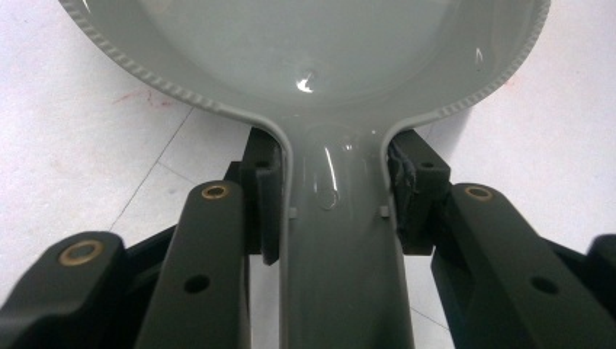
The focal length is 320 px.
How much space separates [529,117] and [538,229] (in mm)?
53

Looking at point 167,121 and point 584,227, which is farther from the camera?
point 584,227

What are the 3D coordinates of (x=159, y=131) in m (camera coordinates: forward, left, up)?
(0.123, 0.059, 0.017)

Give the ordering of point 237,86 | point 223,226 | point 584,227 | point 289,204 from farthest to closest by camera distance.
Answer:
point 584,227, point 237,86, point 289,204, point 223,226

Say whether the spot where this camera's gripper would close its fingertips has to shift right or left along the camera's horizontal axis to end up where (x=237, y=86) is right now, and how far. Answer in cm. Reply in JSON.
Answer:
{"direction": "left", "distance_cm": 3.0}

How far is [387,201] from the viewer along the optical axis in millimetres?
87

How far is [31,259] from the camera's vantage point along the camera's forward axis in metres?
0.110

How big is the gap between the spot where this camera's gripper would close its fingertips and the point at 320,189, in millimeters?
21

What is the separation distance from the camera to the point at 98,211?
116 millimetres

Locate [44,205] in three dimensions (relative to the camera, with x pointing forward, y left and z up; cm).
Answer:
(11.3, 9.6, -1.1)

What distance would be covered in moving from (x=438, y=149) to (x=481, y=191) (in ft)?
0.217

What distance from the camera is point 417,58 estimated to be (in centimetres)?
12.6

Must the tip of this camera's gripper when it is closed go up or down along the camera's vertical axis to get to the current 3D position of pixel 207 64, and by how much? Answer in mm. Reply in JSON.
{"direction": "up", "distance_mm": 34}

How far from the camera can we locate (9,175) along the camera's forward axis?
0.113 meters

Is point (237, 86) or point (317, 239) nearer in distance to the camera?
point (317, 239)

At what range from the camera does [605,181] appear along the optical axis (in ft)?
0.497

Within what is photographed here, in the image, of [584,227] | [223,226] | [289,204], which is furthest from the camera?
[584,227]

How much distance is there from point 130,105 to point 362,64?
0.093 meters

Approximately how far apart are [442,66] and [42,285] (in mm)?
131

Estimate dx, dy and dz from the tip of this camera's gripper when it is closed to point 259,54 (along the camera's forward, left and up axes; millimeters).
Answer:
(9, 23, 40)

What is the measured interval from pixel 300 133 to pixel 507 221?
2.36 inches

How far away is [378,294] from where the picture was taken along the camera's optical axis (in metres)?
0.076

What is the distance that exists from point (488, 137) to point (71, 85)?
17.7 centimetres

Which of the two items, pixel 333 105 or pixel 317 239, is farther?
pixel 333 105

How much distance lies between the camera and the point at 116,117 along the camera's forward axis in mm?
122

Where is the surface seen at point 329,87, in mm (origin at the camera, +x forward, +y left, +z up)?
(120, -8, 33)

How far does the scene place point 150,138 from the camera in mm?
122
